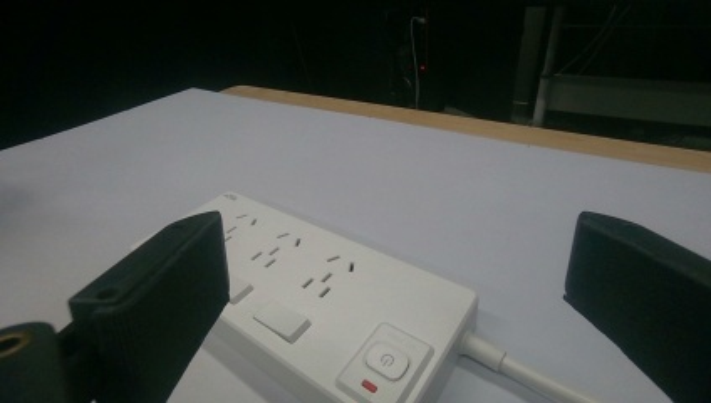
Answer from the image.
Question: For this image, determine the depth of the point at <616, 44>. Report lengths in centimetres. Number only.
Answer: 159.3

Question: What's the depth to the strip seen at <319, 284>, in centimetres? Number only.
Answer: 20.7

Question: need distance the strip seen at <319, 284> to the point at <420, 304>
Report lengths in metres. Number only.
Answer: 0.057

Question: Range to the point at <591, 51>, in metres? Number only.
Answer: 1.666

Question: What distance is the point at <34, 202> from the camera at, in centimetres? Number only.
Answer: 36.7

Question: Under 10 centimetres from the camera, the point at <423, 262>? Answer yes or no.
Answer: No

